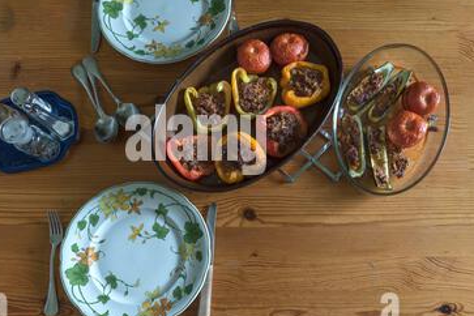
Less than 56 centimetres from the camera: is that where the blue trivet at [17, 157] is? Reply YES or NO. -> NO.
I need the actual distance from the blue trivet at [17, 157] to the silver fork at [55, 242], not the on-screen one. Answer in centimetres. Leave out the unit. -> 16.9
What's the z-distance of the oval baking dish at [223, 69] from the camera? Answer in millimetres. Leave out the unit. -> 1317
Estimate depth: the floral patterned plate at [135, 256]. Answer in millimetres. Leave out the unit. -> 1302
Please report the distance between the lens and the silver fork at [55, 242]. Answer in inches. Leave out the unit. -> 51.6
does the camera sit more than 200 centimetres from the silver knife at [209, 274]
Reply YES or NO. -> NO.
